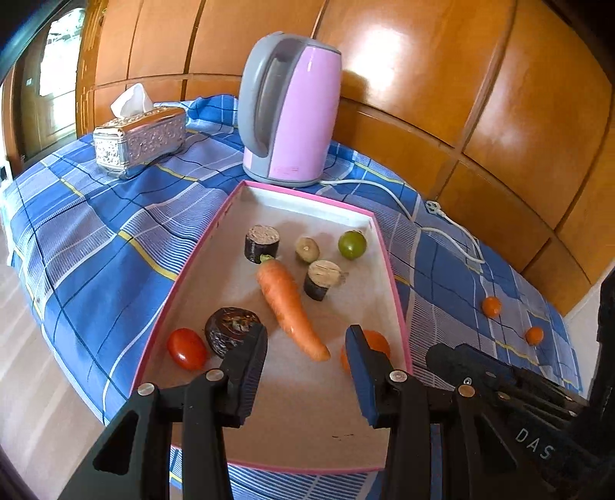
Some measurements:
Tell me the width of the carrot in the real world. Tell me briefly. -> 0.022 m or so.
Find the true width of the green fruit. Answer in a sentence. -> It's about 0.032 m across.
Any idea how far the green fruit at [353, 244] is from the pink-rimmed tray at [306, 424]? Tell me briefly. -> Straight line: 0.187 m.
